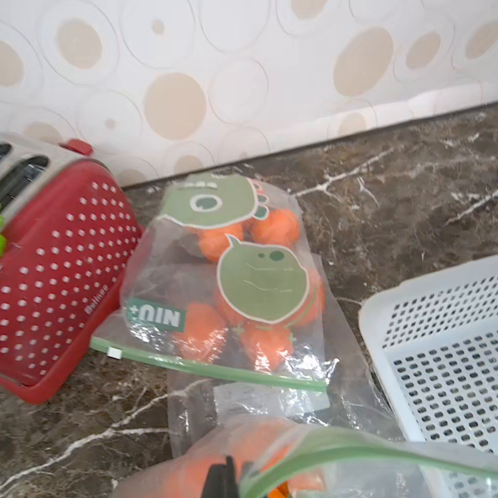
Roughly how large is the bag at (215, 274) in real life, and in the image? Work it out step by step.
Physical span ≈ 23.3 cm
Endpoints: (132, 256), (325, 298)
Apparent span = √((325 - 132)² + (298 - 256)²) = 198 px
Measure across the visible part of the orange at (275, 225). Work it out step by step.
Physical span ≈ 6.8 cm
Endpoints: (252, 223), (300, 229)
Apparent span = √((300 - 252)² + (229 - 223)²) = 48 px
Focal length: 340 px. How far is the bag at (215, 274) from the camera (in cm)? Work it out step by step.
Depth = focal length · physical span / apparent span = 340 · 23.3 / 198 = 40.0 cm
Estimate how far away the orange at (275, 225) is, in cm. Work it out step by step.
Depth = focal length · physical span / apparent span = 340 · 6.8 / 48 = 48.2 cm
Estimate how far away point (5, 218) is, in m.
0.328
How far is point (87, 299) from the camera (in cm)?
43.2
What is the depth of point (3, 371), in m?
0.370
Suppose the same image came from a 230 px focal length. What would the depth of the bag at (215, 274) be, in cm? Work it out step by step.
Depth = focal length · physical span / apparent span = 230 · 23.3 / 198 = 27.1 cm
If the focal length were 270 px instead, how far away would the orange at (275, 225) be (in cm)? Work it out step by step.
Depth = focal length · physical span / apparent span = 270 · 6.8 / 48 = 38.2 cm
